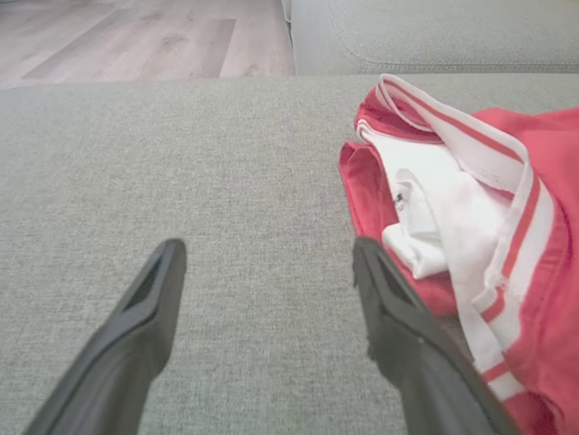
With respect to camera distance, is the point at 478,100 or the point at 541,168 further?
the point at 478,100

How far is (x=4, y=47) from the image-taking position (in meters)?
1.76

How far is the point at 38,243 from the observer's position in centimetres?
20.0

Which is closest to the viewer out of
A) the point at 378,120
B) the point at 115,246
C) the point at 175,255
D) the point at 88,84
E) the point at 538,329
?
the point at 175,255

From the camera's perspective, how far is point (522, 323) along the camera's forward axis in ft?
0.45

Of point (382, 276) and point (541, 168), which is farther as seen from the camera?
point (541, 168)

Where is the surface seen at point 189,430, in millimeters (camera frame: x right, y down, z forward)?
(-33, 71, 138)

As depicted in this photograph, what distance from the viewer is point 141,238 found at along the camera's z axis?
0.665 feet

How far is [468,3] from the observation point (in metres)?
0.72

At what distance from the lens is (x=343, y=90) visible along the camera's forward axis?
1.177ft

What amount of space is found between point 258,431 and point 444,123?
152mm

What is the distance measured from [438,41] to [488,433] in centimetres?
62.8

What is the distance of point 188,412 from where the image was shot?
0.14 m

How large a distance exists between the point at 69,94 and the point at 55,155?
13.5 centimetres

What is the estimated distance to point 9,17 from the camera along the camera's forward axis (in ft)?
7.26

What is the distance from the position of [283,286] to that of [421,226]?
0.06 m

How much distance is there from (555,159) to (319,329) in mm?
120

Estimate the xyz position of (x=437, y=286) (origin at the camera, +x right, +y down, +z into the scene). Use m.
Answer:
(0.057, 0.027, 0.165)

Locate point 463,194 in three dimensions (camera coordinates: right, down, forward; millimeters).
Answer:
(71, -9, 176)

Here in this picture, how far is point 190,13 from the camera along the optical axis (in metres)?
2.29

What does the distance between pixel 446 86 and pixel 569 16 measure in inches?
18.80

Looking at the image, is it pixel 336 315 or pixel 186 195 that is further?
pixel 186 195

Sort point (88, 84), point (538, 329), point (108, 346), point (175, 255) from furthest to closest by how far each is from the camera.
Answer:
point (88, 84)
point (538, 329)
point (175, 255)
point (108, 346)
